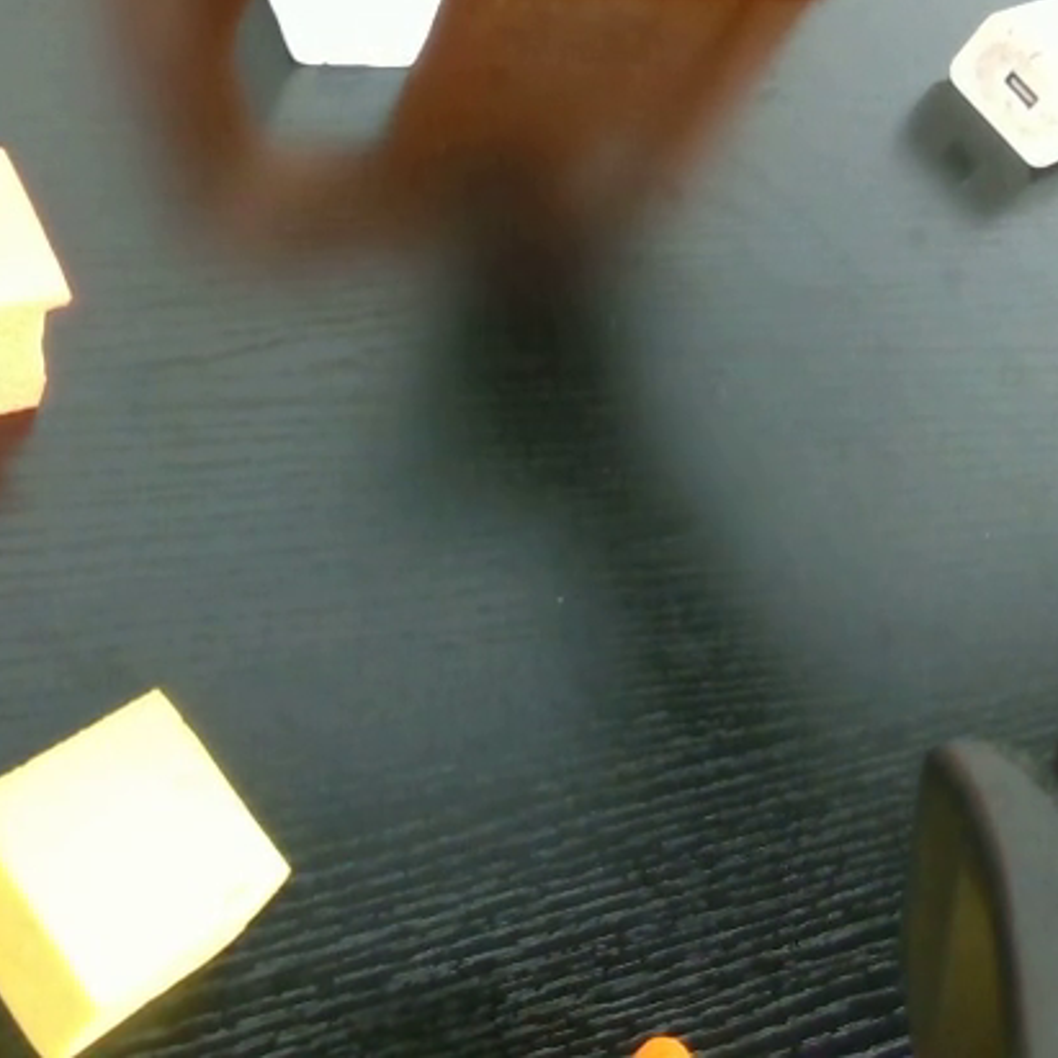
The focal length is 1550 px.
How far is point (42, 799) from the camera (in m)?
0.23
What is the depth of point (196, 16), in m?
0.40
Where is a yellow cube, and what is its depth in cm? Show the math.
Position in the image: (111, 863)
Endpoints: (25, 764), (177, 978)
Size in pixels = sqrt((177 - 25)^2 + (978 - 764)^2) = 262 px
Actual size ≈ 3.9 cm
Depth = focal length * actual size / size in pixels = 1550 * 3.9 / 262 = 23.1 cm
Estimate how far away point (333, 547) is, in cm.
32.4
